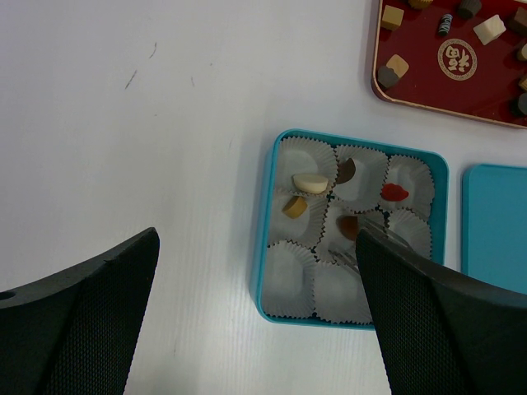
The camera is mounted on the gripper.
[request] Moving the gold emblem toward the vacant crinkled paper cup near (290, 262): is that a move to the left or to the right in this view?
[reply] left
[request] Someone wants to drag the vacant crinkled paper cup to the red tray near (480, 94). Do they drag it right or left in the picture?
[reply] right
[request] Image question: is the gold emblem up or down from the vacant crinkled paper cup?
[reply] up
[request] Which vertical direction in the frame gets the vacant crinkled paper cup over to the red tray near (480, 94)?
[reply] up
